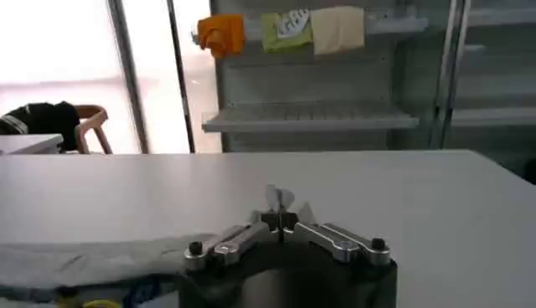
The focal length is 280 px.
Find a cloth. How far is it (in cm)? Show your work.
Location: (337, 23)
Endpoints: (313, 32), (363, 26)
Size in the image = √((363 − 313)² + (32 − 26)²) = 50 px
True size ≈ 18.6 cm
Depth = focal length × true size ÷ size in the image = 280 × 18.6 ÷ 50 = 104.2 cm
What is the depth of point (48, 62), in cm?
190.5
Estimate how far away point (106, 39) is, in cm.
179.2
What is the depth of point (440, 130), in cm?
100.2
